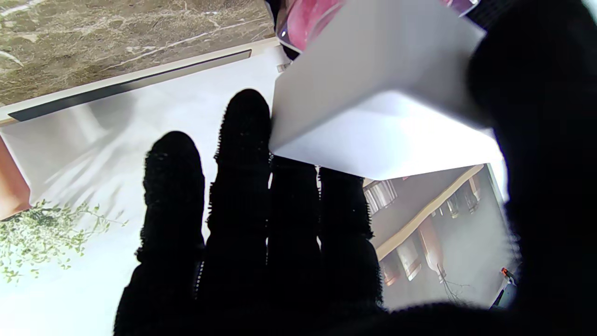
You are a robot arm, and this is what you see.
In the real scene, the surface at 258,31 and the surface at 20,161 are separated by 0.503 m, point to point.
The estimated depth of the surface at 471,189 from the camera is 1.003 m.
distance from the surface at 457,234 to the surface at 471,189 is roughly 0.202 m
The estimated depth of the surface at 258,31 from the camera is 0.510 m.
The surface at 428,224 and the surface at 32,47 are 1.020 m apart.
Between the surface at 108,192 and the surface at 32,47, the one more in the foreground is the surface at 32,47.
